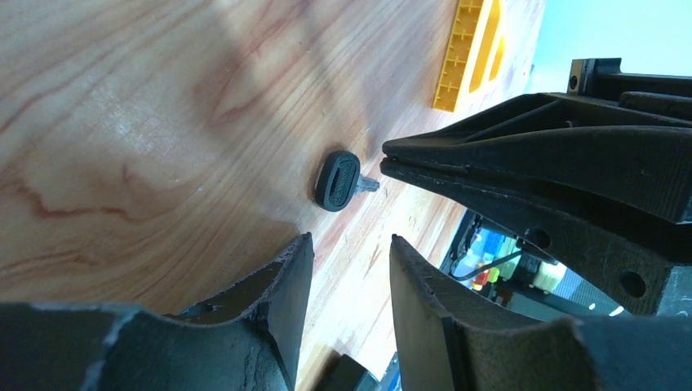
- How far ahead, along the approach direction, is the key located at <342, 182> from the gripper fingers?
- about 2.2cm
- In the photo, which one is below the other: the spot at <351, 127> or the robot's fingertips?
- the robot's fingertips
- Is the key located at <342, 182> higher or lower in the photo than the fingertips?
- higher
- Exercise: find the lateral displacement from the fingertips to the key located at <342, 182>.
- left by 0.3cm
